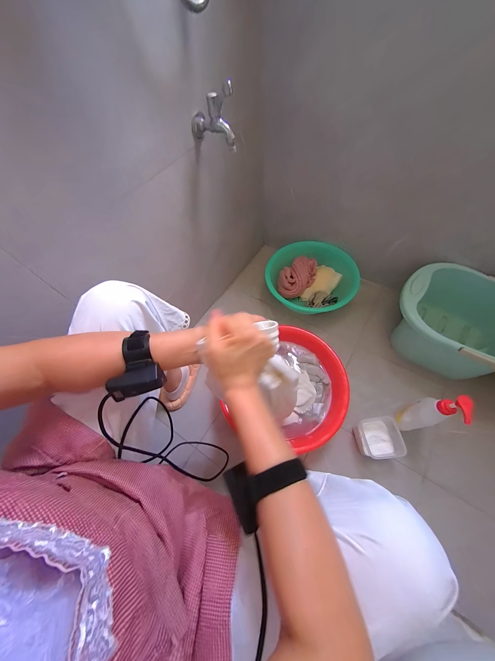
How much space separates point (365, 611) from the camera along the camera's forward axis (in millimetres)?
198

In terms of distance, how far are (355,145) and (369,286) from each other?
0.502m

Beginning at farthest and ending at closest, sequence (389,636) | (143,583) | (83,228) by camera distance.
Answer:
(83,228) > (143,583) > (389,636)

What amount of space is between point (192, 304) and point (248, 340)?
498mm

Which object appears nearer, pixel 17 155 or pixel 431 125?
pixel 17 155

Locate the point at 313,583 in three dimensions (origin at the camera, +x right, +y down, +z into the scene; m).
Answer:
(0.052, 0.199, 0.172)

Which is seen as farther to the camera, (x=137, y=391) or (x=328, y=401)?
(x=328, y=401)

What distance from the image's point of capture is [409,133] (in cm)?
63.3

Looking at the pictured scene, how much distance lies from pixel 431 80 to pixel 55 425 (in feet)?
3.582

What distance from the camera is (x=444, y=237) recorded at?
0.722m

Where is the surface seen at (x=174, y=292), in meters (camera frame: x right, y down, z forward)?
(-0.224, -0.117, 0.664)

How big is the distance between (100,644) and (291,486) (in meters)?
0.169

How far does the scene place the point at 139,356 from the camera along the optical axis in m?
0.311

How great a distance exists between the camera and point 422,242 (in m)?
0.765

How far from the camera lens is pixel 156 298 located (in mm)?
472

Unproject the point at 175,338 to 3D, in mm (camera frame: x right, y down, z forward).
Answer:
(-108, 13, 328)

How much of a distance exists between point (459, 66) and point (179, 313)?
0.883m

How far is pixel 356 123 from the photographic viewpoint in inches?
25.44

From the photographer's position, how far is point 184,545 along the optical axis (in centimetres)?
30.6

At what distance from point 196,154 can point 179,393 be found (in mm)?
701

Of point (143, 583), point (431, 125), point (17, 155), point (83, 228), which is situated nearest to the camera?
point (143, 583)

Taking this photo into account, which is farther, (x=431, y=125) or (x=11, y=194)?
(x=431, y=125)

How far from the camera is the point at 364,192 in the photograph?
2.541 ft
